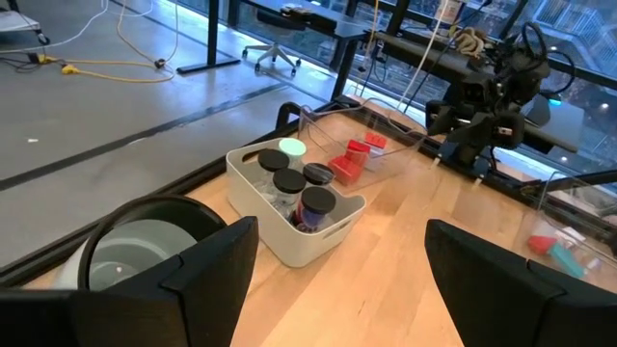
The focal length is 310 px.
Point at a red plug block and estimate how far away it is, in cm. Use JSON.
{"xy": [348, 170], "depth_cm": 61.0}
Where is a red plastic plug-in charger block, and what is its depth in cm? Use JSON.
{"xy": [541, 244], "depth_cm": 59.5}
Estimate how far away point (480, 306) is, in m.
0.077
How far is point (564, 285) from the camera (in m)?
0.062
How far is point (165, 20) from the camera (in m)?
3.642
